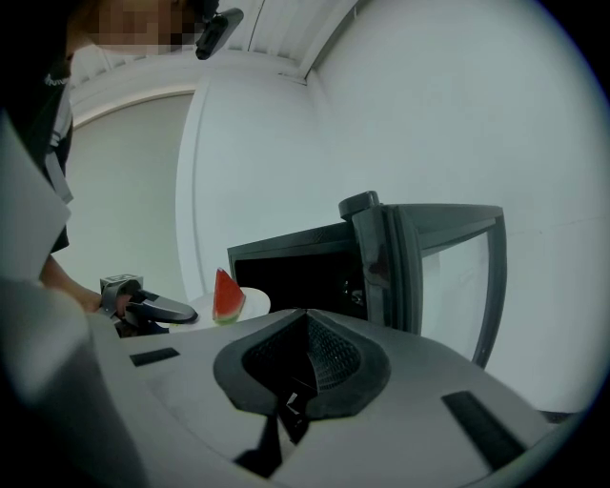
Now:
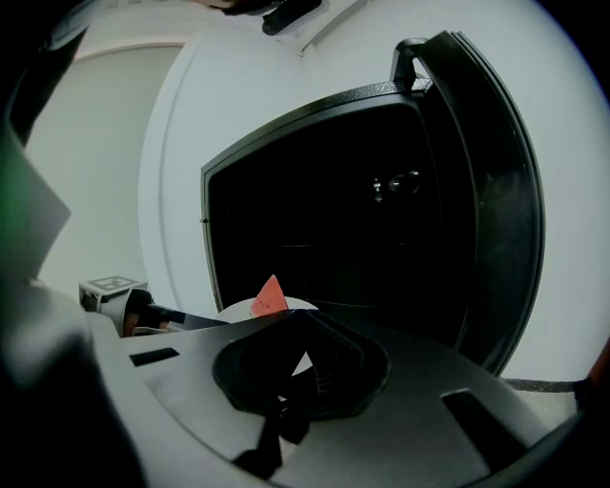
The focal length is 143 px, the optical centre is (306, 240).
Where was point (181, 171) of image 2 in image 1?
[212, 222]
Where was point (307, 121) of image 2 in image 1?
[286, 250]
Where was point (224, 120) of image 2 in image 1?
[243, 171]
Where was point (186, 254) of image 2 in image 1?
hidden
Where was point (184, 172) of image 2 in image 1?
[215, 223]
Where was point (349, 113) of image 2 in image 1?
[310, 252]
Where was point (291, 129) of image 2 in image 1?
[277, 252]
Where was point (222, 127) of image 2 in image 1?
[242, 178]
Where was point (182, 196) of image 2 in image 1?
[216, 244]
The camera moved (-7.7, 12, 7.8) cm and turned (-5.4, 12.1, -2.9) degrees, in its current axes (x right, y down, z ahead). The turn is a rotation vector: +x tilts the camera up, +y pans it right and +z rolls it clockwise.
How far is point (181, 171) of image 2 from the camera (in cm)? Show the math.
In image 1: (212, 222)
Lens distortion: too large to triangulate
Estimated depth ≈ 46.8 cm
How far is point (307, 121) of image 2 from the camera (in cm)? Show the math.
In image 1: (286, 250)
Lens distortion: too large to triangulate
Estimated depth ≈ 12.8 cm
